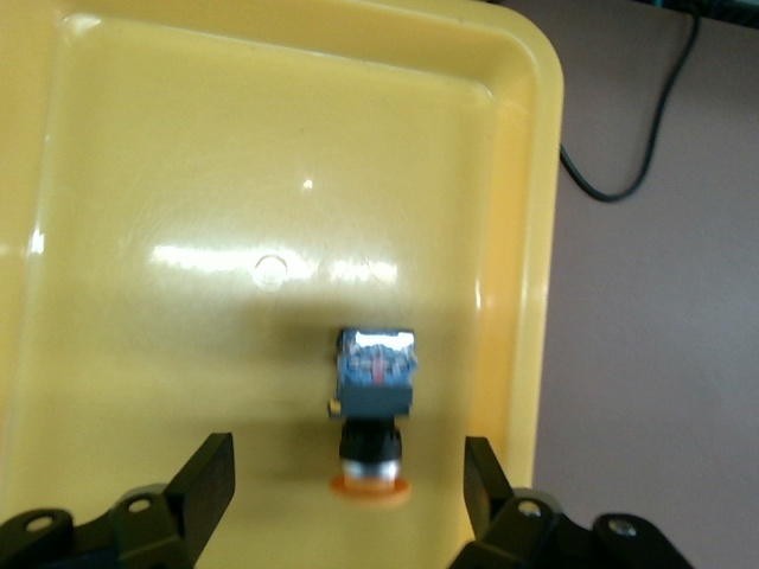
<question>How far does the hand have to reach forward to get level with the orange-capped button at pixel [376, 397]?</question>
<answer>0.042 meters more.</answer>
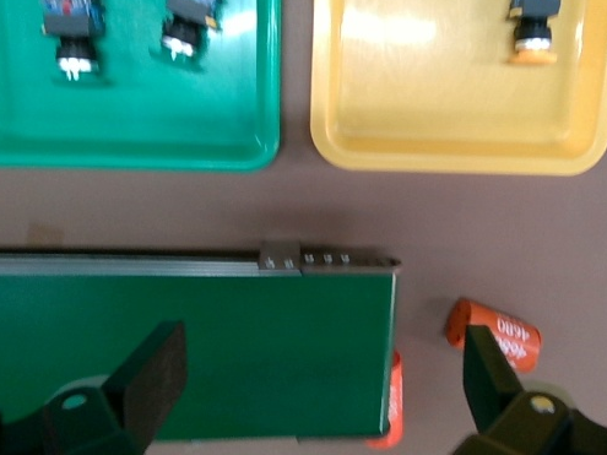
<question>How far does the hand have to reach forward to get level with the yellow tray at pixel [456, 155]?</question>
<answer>0.257 meters more.</answer>
